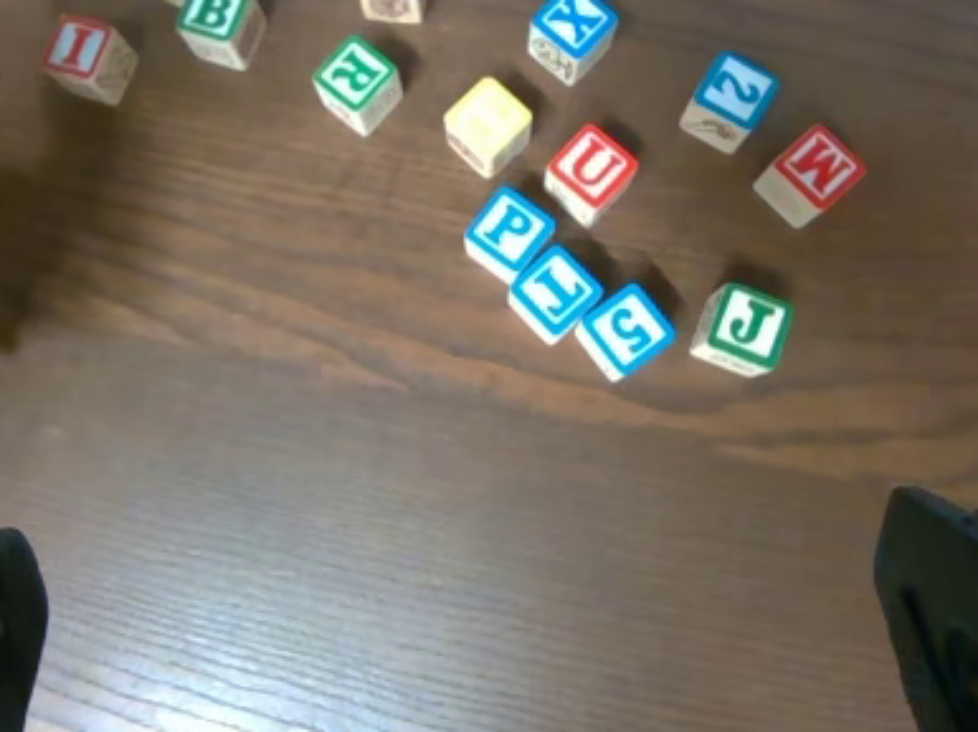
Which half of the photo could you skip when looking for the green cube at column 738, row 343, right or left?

left

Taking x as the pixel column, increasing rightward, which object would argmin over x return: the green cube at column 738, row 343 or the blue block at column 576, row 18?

the blue block

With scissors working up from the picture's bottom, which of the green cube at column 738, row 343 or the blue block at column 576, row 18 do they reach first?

the green cube

